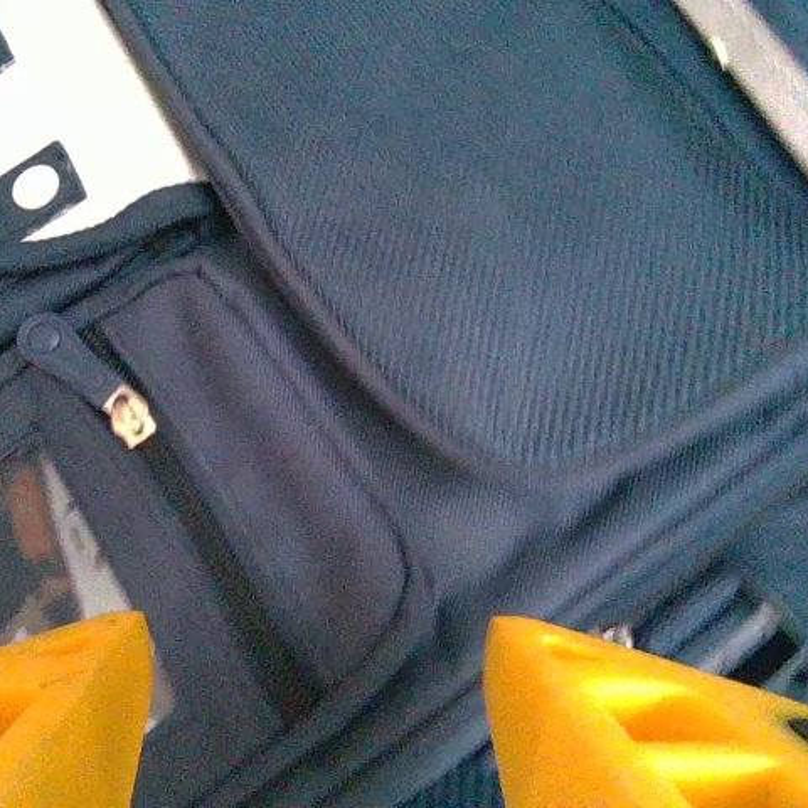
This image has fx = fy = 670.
What move do the gripper fingers need, in their own frame, to reach the grey reflective strip? Round it. Reply in plain English.
The fingertips need to go 0.09 m right, 0.08 m up and 0.09 m forward.
What is the lateral distance, with direction, from the gripper tips to the zip at pixel 83,362? Round it. Reply in plain English.
About 0.06 m left.
For the tool to point directly at the zipper slider, does it move up or down in the camera picture? Reply in plain English.
Up, as the camera sees it.
distance left right from fingers to the zipper slider? Round it. Reply in plain English.
Just about 0.07 m left.
Depth estimate for the zipper slider, please. Round it. Reply in plain English.
Estimated at 0.17 m.
